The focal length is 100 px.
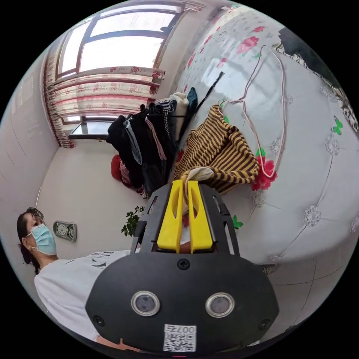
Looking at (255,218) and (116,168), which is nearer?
(255,218)

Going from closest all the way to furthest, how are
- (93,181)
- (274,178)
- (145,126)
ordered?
(274,178) < (145,126) < (93,181)

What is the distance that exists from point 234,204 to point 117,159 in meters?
1.69

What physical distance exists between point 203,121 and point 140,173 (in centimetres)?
66.8

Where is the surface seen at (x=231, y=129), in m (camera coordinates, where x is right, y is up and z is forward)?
(0.139, 0.143, 0.246)

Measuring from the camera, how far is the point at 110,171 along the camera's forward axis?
160.1 cm

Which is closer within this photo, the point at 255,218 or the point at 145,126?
the point at 255,218

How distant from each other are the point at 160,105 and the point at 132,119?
182 millimetres

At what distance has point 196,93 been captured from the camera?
20.74 inches

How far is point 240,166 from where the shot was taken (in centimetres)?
24.0

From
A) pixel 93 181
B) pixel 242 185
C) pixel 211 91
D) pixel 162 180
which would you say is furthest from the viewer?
pixel 93 181

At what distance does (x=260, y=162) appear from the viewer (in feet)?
0.62

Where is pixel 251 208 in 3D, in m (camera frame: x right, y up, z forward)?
(0.161, -0.059, 0.199)

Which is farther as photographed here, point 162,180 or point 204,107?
point 162,180

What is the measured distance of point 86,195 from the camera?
125.8cm

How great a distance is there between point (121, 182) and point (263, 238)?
1891 millimetres

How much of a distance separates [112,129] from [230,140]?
0.64 metres

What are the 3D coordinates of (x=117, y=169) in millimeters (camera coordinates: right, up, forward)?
(-987, 199, 1451)

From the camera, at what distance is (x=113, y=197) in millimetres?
1461

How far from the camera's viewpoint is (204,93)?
43.9 centimetres

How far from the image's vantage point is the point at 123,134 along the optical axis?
0.55 m

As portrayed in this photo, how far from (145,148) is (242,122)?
0.60 m

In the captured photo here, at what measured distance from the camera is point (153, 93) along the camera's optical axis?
1204 mm
